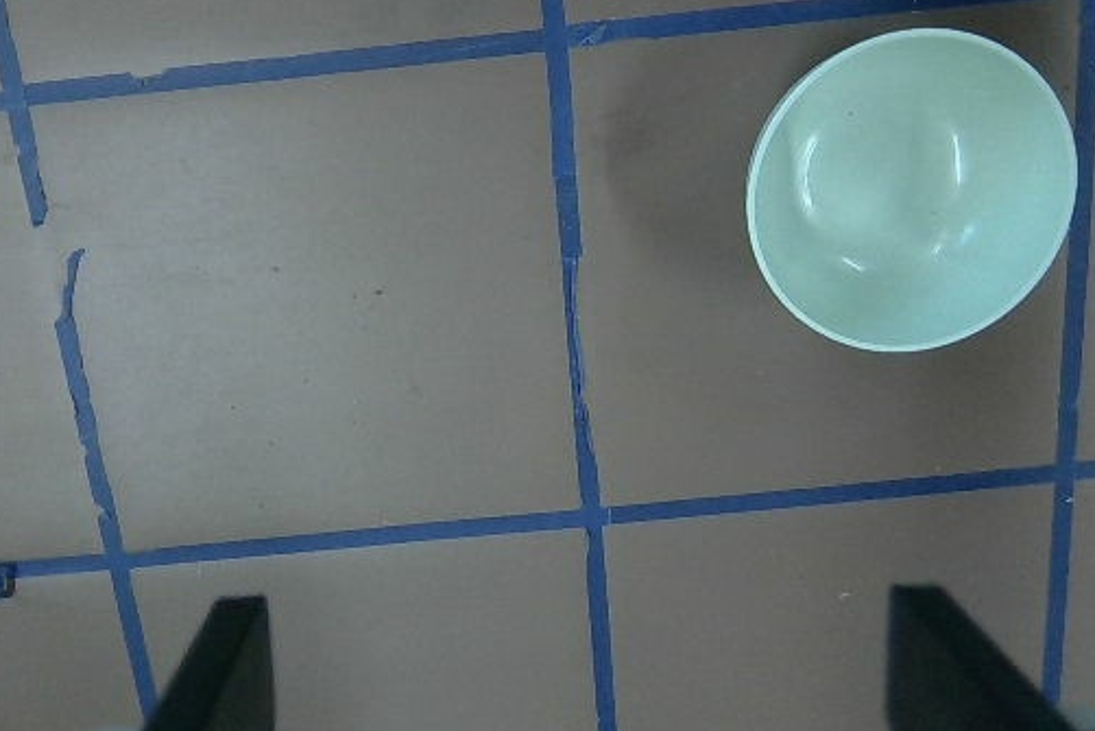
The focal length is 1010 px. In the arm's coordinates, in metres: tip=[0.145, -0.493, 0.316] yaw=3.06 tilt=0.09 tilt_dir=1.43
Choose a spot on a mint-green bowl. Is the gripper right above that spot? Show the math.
Mint-green bowl: at (912, 169)
Spot straight below the gripper: (527, 230)
Offset right in the image ≈ 0.175 m
Offset up in the image ≈ 0.026 m
Image right, in the arm's axes = (cos(yaw), sin(yaw)) = (cos(3.06), sin(3.06)) = (-0.997, 0.082)
Image up, in the arm's axes = (-sin(yaw), cos(yaw)) = (-0.082, -0.997)
Move = offset right * image right + offset up * image up = 0.175 * (-0.997, 0.082) + 0.026 * (-0.082, -0.997) = (-0.177, -0.012) m
New position = tip + move = (0.145, -0.493) + (-0.177, -0.012) = (-0.032, -0.505) m
Length of the move = sqrt((-0.177)^2 + (-0.012)^2) = 0.177 m
Lined up (within 0.02 m)? 0.177 >= 0.02, so no
